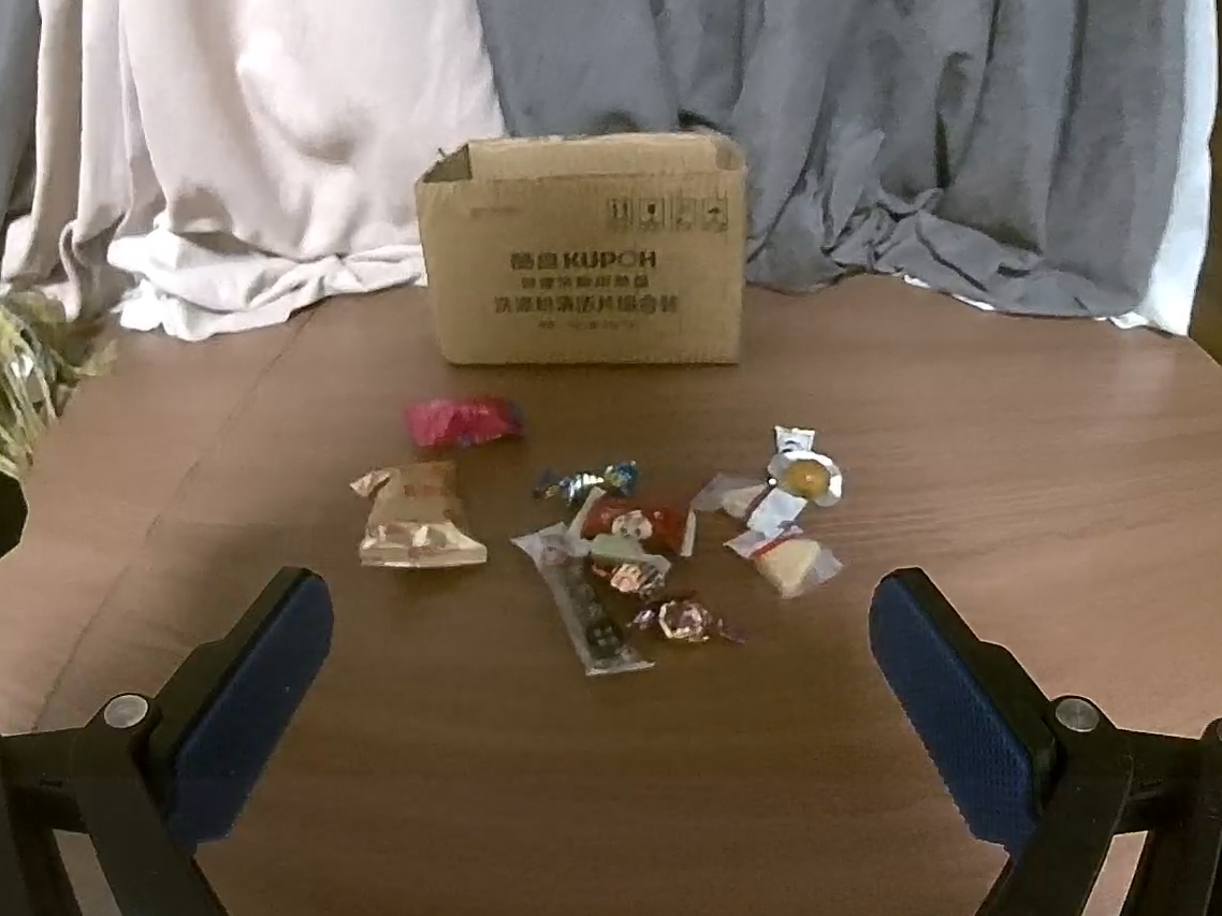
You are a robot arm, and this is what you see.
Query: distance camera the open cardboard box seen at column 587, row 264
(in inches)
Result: 18.0 inches.
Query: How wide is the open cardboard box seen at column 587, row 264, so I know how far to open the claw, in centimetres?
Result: 22.6 centimetres.
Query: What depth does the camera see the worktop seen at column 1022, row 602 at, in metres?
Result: 0.289 metres.
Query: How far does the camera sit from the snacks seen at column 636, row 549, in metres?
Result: 0.341 metres.
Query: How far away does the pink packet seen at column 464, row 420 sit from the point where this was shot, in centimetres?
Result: 42.5 centimetres.
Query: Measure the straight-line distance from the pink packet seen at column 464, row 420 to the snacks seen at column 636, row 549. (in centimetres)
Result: 14.9 centimetres.
